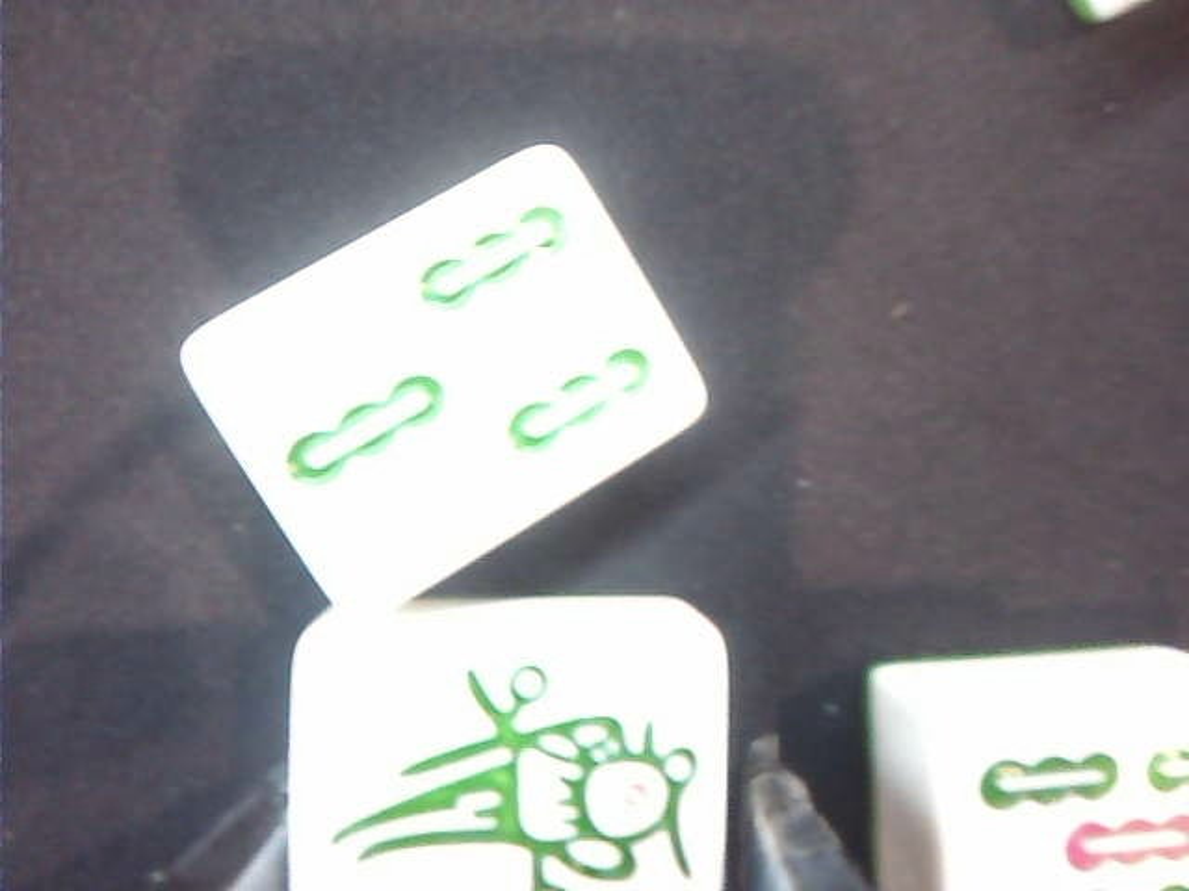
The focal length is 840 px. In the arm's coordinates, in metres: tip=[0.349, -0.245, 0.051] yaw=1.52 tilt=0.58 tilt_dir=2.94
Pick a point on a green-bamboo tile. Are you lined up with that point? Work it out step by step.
Green-bamboo tile: pixel (446, 374)
Spot straight below the gripper: (527, 785)
Offset right in the picture ≈ -0.009 m
Offset up in the picture ≈ 0.044 m
Picture right, in the arm's axes = (cos(yaw), sin(yaw)) = (cos(1.52), sin(1.52)) = (0.051, 0.999)
Picture up, in the arm's axes = (-sin(yaw), cos(yaw)) = (-0.999, 0.051)
Move = offset right × picture right + offset up × picture up = -0.009 × (0.051, 0.999) + 0.044 × (-0.999, 0.051) = (-0.044, -0.007) m
Target = tip + move = (0.349, -0.245) + (-0.044, -0.007) = (0.305, -0.252) m
Distance to move = √((-0.044)² + (-0.007)²) = 0.045 m
Lined up (within 0.02 m)? 0.045 ≥ 0.02, so no
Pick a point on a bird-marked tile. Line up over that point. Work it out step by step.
Bird-marked tile: pixel (513, 761)
Spot straight below the gripper: (527, 785)
Offset right in the picture ≈ -0.001 m
Offset up in the picture ≈ 0.006 m
Picture right, in the arm's axes = (cos(yaw), sin(yaw)) = (cos(1.52), sin(1.52)) = (0.051, 0.999)
Picture up, in the arm's axes = (-sin(yaw), cos(yaw)) = (-0.999, 0.051)
Move = offset right × picture right + offset up × picture up = -0.001 × (0.051, 0.999) + 0.006 × (-0.999, 0.051) = (-0.006, -0.001) m
Target = tip + move = (0.349, -0.245) + (-0.006, -0.001) = (0.343, -0.246) m
Distance to move = √((-0.006)² + (-0.001)²) = 0.006 m
Lined up before moving (within 0.02 m)? 0.006 < 0.02, so yes
